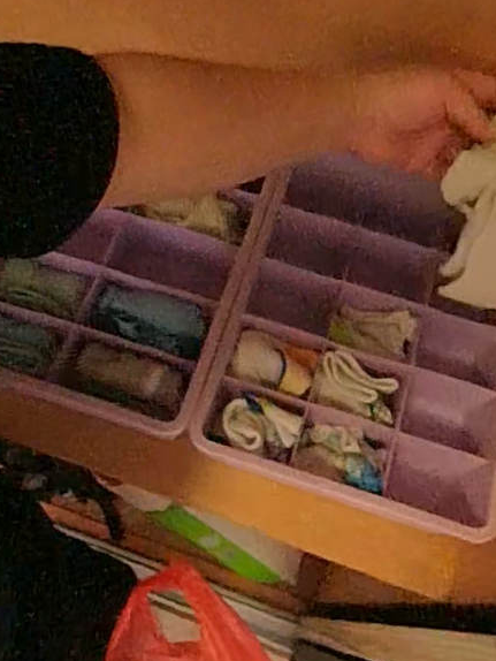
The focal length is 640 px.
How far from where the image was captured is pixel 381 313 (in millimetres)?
567

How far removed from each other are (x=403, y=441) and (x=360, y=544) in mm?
96

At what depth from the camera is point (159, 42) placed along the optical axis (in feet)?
1.22

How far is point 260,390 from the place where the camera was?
0.52 meters

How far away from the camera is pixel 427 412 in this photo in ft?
1.84

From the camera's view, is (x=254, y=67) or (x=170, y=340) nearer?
(x=254, y=67)

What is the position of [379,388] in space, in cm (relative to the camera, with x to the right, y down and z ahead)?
(10.8, 4.8, 53.5)

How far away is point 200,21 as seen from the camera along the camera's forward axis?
0.37 meters

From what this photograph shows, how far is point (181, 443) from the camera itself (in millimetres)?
549

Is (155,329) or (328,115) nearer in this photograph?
(328,115)

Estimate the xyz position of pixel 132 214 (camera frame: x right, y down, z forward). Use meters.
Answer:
(-0.105, -0.105, 0.576)

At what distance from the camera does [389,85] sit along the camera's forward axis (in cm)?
44.4

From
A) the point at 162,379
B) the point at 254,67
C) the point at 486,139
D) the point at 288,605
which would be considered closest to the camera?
the point at 254,67

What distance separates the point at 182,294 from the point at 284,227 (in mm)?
112

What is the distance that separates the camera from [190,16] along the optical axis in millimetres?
368

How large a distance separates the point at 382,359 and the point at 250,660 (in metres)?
0.27

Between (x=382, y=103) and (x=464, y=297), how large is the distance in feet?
0.53

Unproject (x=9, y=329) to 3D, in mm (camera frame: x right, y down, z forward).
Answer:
(-199, 0, 522)

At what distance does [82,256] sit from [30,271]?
0.05m

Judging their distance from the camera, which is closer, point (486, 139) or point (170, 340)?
point (486, 139)

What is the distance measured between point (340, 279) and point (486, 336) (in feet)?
0.43

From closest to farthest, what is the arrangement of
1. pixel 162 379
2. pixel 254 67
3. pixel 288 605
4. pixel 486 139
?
pixel 254 67, pixel 486 139, pixel 162 379, pixel 288 605

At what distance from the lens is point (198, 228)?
1.886 feet
